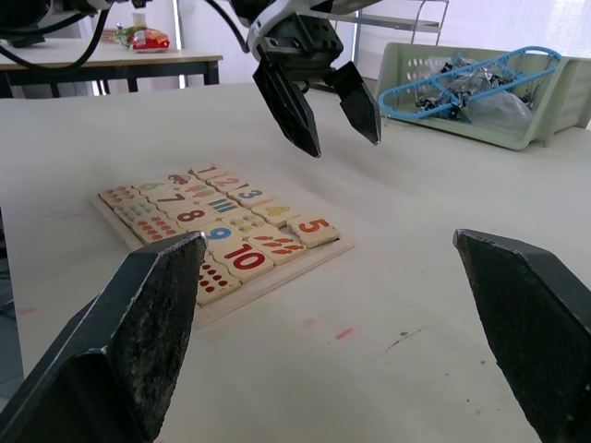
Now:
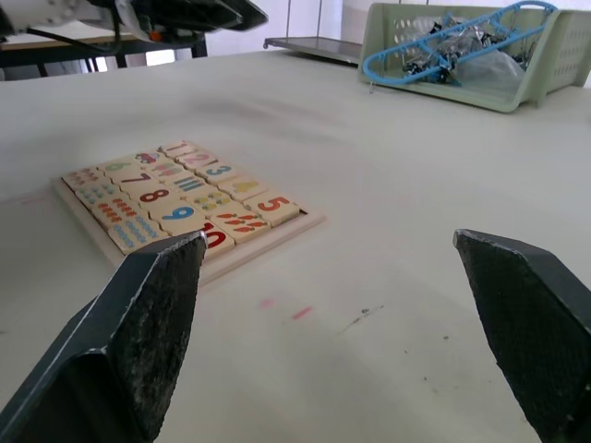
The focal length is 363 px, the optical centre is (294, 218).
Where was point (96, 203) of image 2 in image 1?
[135, 220]
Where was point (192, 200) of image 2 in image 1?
[228, 222]
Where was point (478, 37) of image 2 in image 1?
[487, 78]
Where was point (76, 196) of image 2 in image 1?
[114, 212]
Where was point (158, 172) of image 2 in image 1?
[191, 193]
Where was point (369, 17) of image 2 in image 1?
[385, 54]
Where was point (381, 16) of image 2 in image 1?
[396, 54]
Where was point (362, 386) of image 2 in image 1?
[410, 404]
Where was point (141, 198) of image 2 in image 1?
[179, 218]
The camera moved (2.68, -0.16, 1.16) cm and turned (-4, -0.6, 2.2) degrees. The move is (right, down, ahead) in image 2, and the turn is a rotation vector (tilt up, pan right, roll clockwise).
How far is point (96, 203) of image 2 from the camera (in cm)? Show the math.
Same point in image 1: (135, 220)
Lens distortion: small
Without the rotation = (135, 220) rotated by (4, 0.6, -2.2) degrees = (139, 201)
Shift in x = 139 - 96 = 43 px
Pixels from centre = 139 - 294 = -155 px
Depth = (focal length * move right - pixels from centre * move ahead) / shift = (363 * 2.68 - (-155) * 1.16) / 43 = (972.84 - (-179.8)) / 43 = 1152.64 / 43 = 26.8 cm
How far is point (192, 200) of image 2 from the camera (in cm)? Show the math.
Same point in image 1: (228, 222)
Lens distortion: small
Without the rotation = (228, 222) rotated by (4, 0.6, -2.2) degrees = (232, 199)
Shift in x = 232 - 192 = 40 px
Pixels from centre = 232 - 294 = -62 px
Depth = (focal length * move right - pixels from centre * move ahead) / shift = (363 * 2.68 - (-62) * 1.16) / 40 = (972.84 - (-71.92)) / 40 = 1044.76 / 40 = 26.1 cm
